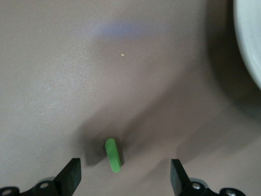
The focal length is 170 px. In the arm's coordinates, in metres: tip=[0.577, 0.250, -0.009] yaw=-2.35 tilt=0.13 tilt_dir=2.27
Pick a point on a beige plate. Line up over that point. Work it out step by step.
Beige plate: pixel (257, 43)
Where the gripper would land: (127, 164)
Error right in the image: about 0.100 m
Error up in the image: about 0.110 m
Image right, in the arm's axes = (cos(yaw), sin(yaw)) = (cos(-2.35), sin(-2.35)) = (-0.703, -0.711)
Image up, in the arm's axes = (-sin(yaw), cos(yaw)) = (0.711, -0.703)
Move = error right * image right + error up * image up = 0.100 * (-0.703, -0.711) + 0.110 * (0.711, -0.703) = (0.008, -0.148) m
Target = tip + move = (0.577, 0.250) + (0.008, -0.148) = (0.585, 0.102) m
Distance to move = sqrt(0.008^2 + (-0.148)^2) = 0.148 m
Lined up before the move (within 0.02 m)? 0.148 >= 0.02, so no
